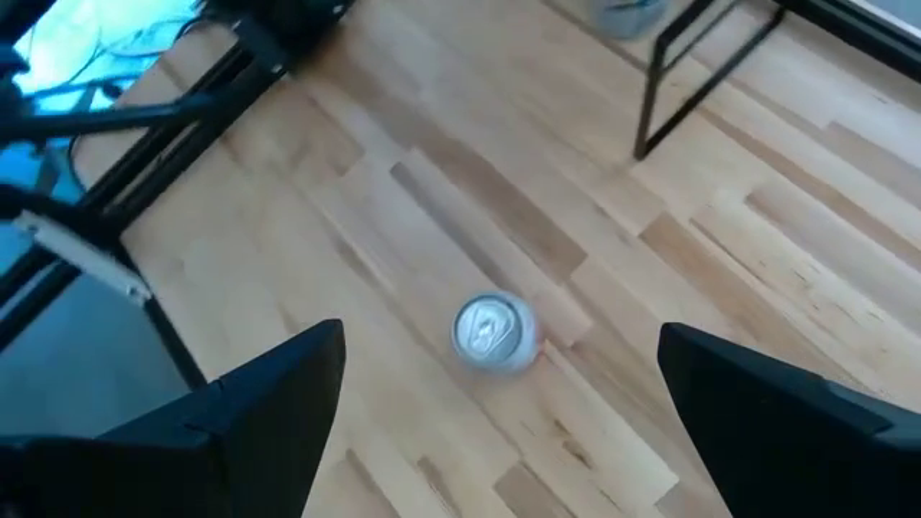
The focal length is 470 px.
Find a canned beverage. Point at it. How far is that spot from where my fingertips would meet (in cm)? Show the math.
Where the fingertips would meet: at (515, 338), depth ≈ 10.9 cm
Canned beverage: at (494, 331), depth ≈ 34.2 cm
Forward = object depth − fingertip depth = 34.2 − 10.9 = 23.3 cm
Right of the fingertips ≈ 0.7 cm
Down from the fingertips ≈ 3.4 cm
Distance = √(forward² + right² + down²) = √(23.3² + 0.7² + 3.4²) = 23.6 cm
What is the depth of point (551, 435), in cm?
43.3
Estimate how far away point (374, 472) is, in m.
0.464
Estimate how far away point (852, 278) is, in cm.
40.2
